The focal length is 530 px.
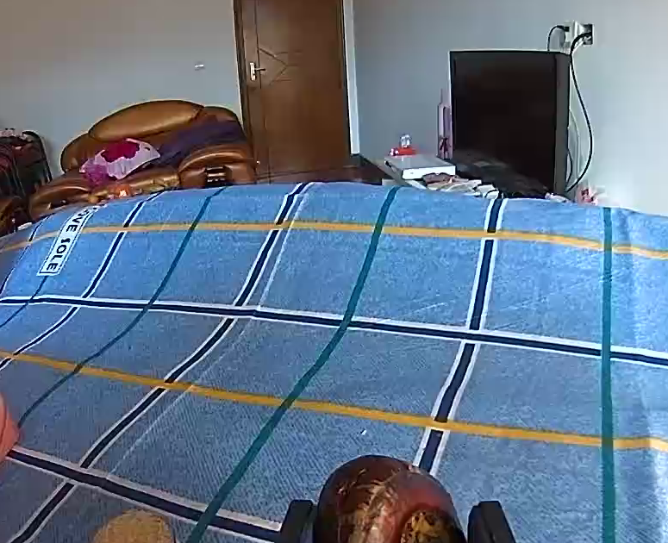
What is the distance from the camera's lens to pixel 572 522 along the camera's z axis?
0.545ft

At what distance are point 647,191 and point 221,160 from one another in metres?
2.63

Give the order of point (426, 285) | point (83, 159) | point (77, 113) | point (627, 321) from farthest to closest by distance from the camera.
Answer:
1. point (77, 113)
2. point (83, 159)
3. point (426, 285)
4. point (627, 321)

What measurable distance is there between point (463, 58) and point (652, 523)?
200.3cm

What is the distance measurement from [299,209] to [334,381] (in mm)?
165

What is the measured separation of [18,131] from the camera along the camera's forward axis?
12.190 feet

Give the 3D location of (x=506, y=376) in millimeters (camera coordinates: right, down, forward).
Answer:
(90, 53, 262)

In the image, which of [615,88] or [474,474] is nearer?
[474,474]

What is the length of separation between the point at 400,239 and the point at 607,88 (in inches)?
53.51

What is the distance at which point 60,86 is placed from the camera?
12.204 feet

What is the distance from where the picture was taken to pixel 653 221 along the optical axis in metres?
0.32

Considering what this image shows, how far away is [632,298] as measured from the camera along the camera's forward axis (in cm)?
28.5

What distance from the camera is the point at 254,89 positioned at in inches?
165.27

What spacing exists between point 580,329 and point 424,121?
110.44 inches

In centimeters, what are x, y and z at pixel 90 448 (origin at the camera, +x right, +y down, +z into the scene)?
(-12.6, 8.3, 23.8)

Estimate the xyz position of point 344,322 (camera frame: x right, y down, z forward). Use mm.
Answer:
(6, 31, 322)

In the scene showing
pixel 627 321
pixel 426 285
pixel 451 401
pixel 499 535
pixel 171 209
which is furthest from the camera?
pixel 171 209

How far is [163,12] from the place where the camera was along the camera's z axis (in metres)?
3.74

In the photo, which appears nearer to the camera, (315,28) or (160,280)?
(160,280)

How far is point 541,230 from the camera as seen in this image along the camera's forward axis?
0.33 m

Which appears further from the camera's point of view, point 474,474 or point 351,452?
point 351,452

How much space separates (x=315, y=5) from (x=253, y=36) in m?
0.57

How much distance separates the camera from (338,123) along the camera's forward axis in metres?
4.46
